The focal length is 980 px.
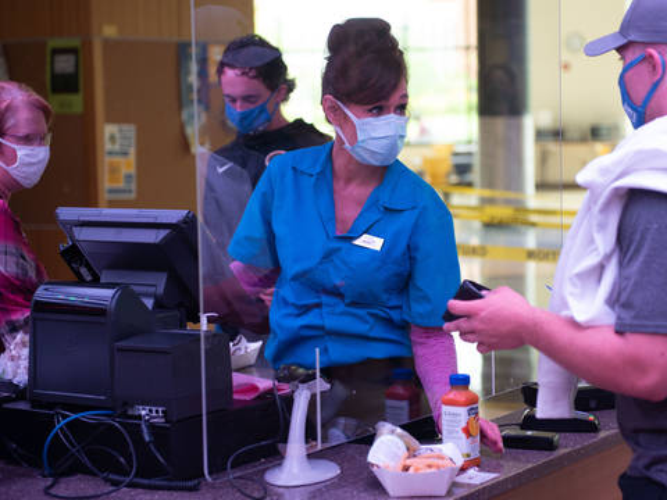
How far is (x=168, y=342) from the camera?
6.56 feet

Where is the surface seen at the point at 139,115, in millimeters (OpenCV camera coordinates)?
(-973, -674, 4946)

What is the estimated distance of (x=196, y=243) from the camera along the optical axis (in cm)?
215

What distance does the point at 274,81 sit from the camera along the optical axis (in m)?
2.17

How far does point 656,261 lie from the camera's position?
4.59ft

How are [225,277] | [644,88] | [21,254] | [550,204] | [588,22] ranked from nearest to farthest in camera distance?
1. [644,88]
2. [225,277]
3. [21,254]
4. [588,22]
5. [550,204]

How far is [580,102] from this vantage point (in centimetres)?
824

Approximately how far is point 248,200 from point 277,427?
0.50 meters

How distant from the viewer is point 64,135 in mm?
4995

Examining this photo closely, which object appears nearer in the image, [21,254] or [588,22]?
[21,254]

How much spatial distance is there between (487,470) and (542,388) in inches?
12.7

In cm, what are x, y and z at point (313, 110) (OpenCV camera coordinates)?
(-5, -31, 220)

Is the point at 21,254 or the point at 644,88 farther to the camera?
the point at 21,254

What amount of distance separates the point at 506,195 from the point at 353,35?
16.8 ft

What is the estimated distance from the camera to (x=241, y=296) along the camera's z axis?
2151 millimetres

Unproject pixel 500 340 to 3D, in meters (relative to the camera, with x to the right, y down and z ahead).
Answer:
(0.28, 0.15, 1.60)

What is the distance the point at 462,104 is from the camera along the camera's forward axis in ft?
13.2

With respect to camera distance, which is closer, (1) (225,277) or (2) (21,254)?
(1) (225,277)

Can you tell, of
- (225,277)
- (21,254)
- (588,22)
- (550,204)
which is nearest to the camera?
(225,277)

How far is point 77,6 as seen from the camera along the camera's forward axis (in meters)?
4.93

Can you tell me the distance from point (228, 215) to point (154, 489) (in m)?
0.58

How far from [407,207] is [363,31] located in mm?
410

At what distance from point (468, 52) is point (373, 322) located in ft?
7.48
